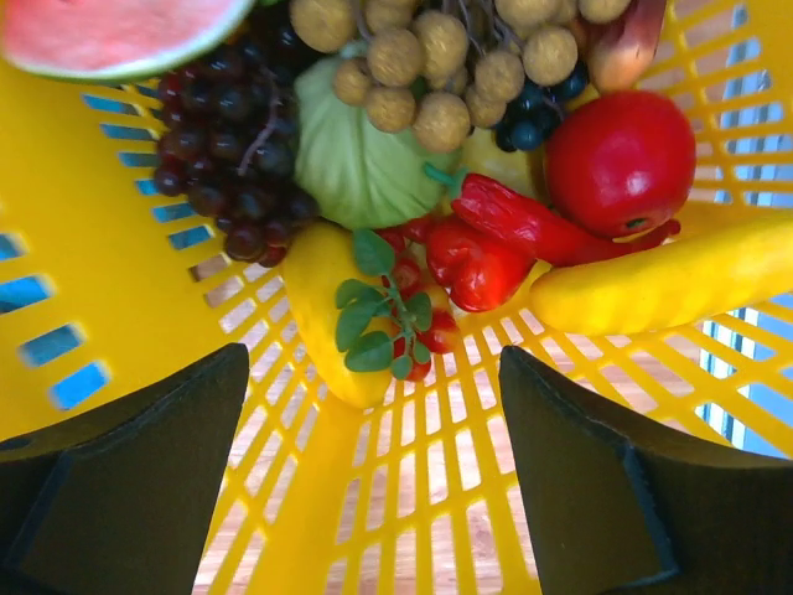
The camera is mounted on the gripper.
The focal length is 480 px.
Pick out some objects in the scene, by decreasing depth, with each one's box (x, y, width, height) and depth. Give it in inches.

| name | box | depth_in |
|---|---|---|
| red tomato | [399, 214, 35, 30] | 12.1 |
| red tomato | [375, 228, 31, 26] | 11.9 |
| red tomato | [418, 310, 43, 43] | 11.6 |
| dark grape bunch | [494, 62, 95, 90] | 11.1 |
| red bell pepper | [426, 216, 109, 96] | 11.0 |
| red chili pepper | [425, 164, 255, 103] | 9.8 |
| red tomato | [545, 90, 151, 148] | 9.6 |
| green cabbage | [295, 57, 165, 172] | 9.6 |
| dark grape bunch | [154, 7, 164, 260] | 8.7 |
| brown longan bunch | [413, 92, 58, 62] | 8.4 |
| brown longan bunch | [333, 57, 40, 50] | 8.3 |
| brown longan bunch | [366, 87, 50, 46] | 8.1 |
| brown longan bunch | [475, 50, 50, 53] | 8.0 |
| brown longan bunch | [413, 10, 55, 69] | 7.8 |
| brown longan bunch | [523, 25, 54, 62] | 7.6 |
| yellow banana | [528, 209, 265, 127] | 7.6 |
| brown longan bunch | [367, 29, 58, 58] | 7.5 |
| yellow plastic basket | [0, 0, 793, 594] | 7.2 |
| watermelon slice | [0, 0, 255, 82] | 6.8 |

